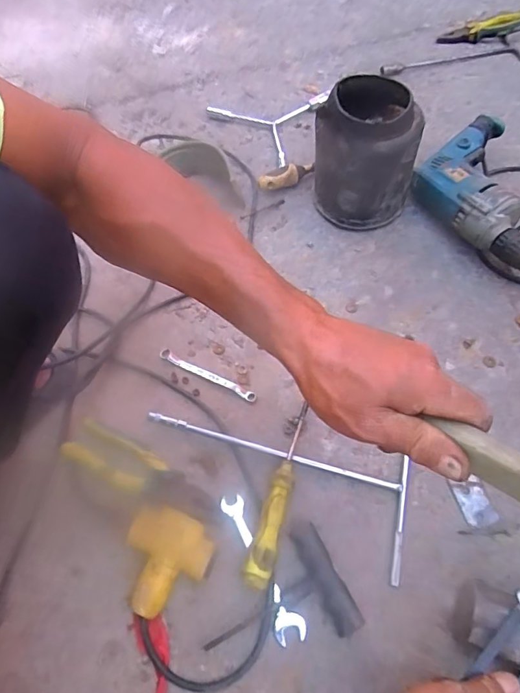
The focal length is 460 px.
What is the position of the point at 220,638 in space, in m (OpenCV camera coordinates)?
(-0.036, 0.259, 0.433)

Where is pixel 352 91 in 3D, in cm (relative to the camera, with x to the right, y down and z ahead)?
(12.7, -35.3, 61.8)

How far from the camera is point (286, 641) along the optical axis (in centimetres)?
44.1

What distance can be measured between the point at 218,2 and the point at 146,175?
3.357ft

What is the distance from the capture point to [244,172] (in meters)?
0.79

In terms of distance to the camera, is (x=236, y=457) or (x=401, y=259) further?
(x=401, y=259)

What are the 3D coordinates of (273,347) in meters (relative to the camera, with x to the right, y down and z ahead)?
(0.009, 0.000, 0.312)

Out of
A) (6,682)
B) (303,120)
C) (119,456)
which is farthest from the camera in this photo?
(303,120)

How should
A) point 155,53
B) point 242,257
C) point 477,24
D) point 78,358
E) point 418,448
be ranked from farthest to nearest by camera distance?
point 155,53 > point 477,24 > point 78,358 > point 242,257 > point 418,448

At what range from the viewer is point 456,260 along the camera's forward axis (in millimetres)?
657

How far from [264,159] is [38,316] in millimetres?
626

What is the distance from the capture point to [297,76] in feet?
3.08

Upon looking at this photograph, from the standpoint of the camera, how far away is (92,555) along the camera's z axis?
1.568 ft

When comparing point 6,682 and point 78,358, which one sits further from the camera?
point 78,358

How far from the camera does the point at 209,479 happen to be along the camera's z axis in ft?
1.71

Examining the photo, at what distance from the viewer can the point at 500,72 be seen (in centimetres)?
87.8

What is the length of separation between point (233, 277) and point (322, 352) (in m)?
0.08

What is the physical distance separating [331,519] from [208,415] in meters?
0.18

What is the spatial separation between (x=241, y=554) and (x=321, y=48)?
40.46 inches

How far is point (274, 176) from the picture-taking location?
72.4cm

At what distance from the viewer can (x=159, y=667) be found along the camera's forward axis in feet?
1.42

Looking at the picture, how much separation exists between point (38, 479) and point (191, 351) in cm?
22.9

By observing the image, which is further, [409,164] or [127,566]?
[409,164]
